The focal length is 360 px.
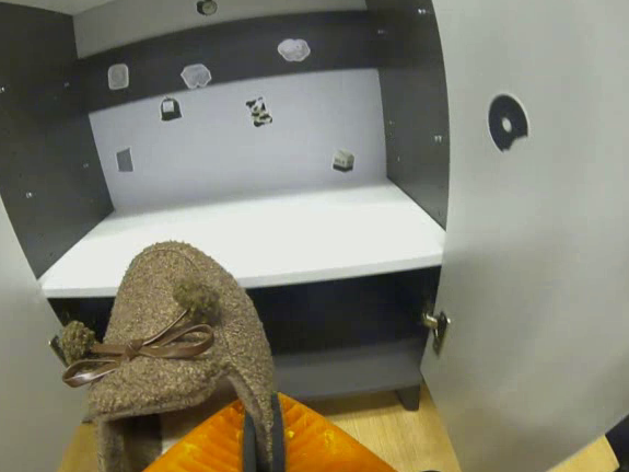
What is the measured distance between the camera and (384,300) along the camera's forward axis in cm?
55.0

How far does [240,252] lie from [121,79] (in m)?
0.405

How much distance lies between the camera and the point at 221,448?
0.302 feet

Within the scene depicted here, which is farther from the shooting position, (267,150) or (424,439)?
(267,150)

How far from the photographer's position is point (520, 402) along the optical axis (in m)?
0.204

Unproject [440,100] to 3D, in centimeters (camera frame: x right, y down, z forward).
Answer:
(13.8, -15.9, 32.7)

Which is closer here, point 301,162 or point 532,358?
point 532,358

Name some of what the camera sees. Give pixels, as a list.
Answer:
- brown slipper (183, 335)

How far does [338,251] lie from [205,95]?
1.214 feet

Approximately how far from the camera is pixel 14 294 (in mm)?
265

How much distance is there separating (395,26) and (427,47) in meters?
0.102

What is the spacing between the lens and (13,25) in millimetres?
240

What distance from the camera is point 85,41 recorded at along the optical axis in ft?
1.348

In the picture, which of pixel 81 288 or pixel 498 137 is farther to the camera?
pixel 81 288

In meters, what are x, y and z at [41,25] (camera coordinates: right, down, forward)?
(-0.383, -0.361, 0.301)

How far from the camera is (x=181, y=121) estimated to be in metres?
0.521

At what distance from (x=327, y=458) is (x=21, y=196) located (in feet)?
1.415

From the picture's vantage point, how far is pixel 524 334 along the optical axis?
211mm
